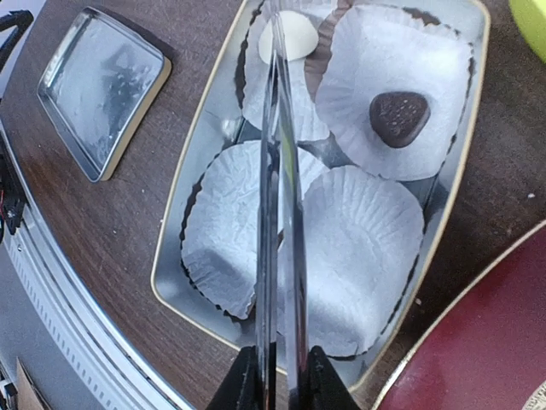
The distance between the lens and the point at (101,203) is 218mm.
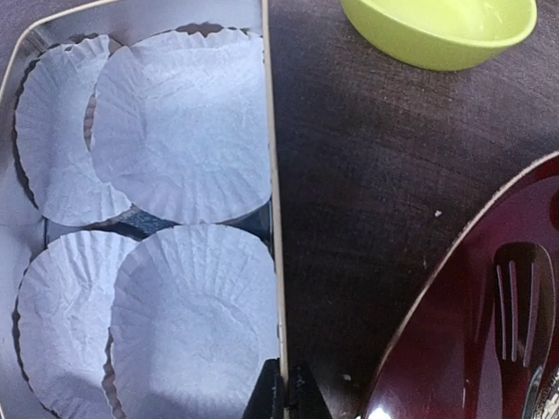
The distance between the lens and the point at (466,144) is 137mm.
